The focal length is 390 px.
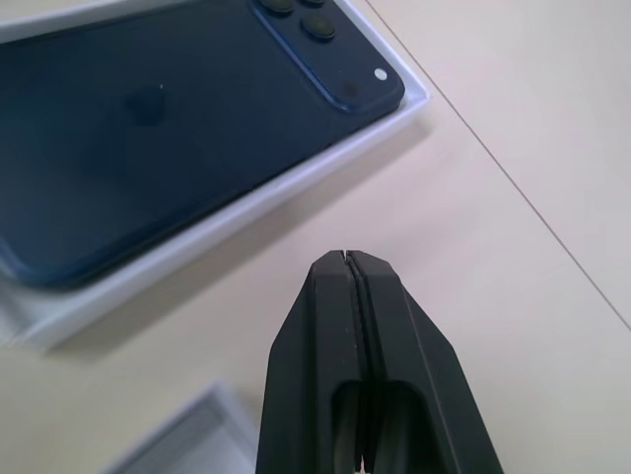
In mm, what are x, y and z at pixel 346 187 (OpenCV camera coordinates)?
(15, -21, 166)

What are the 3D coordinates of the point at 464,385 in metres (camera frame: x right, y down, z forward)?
(0.025, 0.024, 0.062)

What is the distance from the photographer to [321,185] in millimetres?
162

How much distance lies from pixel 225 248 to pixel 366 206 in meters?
0.063

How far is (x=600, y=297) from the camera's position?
194mm

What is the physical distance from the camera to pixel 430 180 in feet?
0.609

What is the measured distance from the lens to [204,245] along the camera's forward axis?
0.434ft

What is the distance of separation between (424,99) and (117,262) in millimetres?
156

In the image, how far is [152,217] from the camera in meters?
0.123

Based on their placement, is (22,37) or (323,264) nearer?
(323,264)

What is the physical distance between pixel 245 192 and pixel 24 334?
0.254 feet

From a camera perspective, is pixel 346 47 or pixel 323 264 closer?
pixel 323 264

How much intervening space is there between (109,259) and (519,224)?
185mm

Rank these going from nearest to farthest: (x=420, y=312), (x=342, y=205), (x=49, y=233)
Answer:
(x=420, y=312)
(x=49, y=233)
(x=342, y=205)

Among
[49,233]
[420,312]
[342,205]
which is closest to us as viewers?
[420,312]

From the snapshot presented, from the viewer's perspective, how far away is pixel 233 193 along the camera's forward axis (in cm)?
13.6

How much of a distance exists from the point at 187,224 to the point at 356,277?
7.3 centimetres

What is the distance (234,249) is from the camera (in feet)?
0.453

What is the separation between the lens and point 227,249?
0.450 feet

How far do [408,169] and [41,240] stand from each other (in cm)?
14.6

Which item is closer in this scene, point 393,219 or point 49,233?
point 49,233

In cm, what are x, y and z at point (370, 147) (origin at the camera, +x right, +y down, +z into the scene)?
(2.7, -4.0, 17.7)

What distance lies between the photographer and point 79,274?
112 mm
